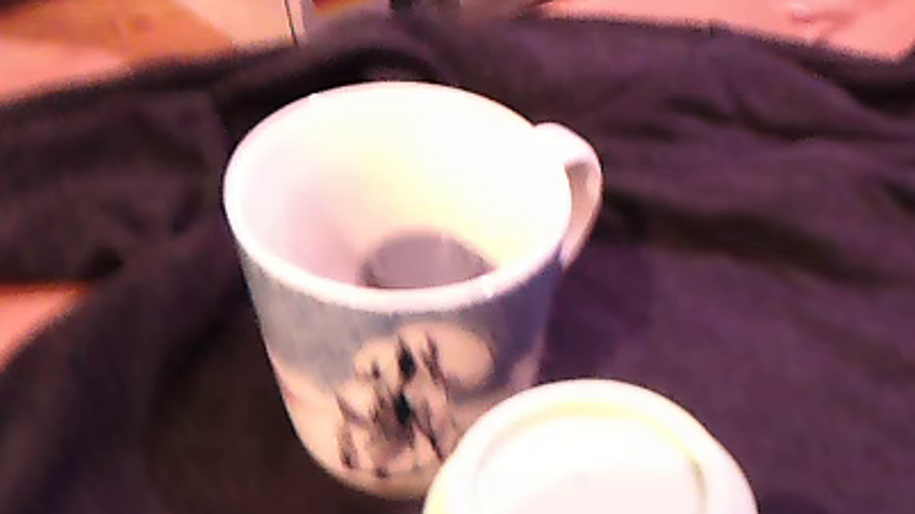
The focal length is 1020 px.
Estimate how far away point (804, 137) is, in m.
0.385
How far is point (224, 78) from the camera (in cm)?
37.4
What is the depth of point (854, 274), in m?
0.346
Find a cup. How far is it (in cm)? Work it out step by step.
Position in the image: (408, 221)
Opposite edges: (311, 453), (451, 90)
Size in the image = √((451 - 311)² + (453 - 90)²) = 389 px
Actual size ≈ 10.6 cm
Depth = focal length · actual size / size in the image = 1020 · 10.6 / 389 = 27.8 cm
